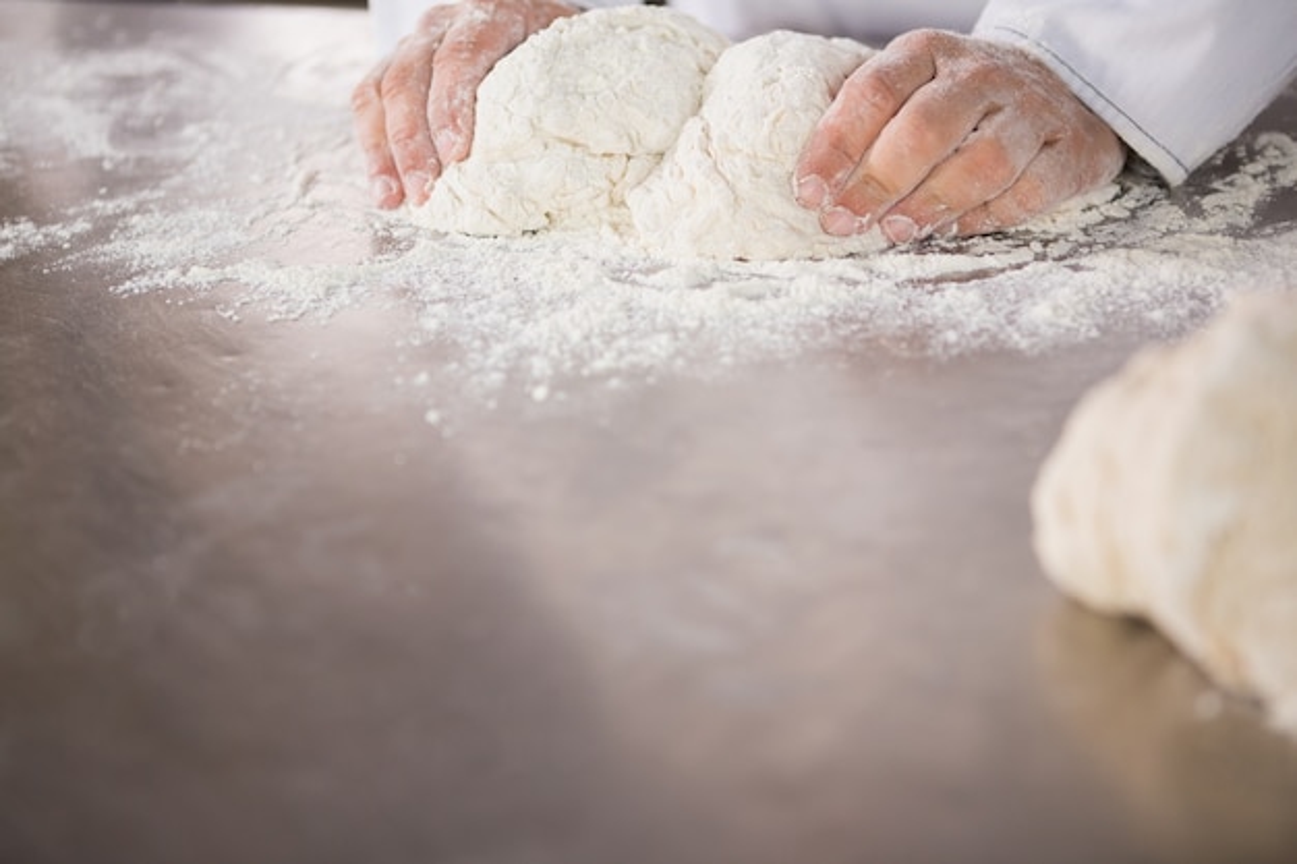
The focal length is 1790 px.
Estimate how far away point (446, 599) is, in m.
0.69
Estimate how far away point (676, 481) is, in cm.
74.4
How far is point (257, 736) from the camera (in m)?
0.64
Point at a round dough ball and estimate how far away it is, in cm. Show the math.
Location: (1190, 498)
Opposite edges: (1190, 340), (1219, 680)
Span in pixels = √((1219 − 1190)² + (680 − 340)²) = 341 px
Physical span ≈ 12.0 cm
Depth = focal length × physical span / span in pixels = 1790 × 12.0 / 341 = 63.0 cm
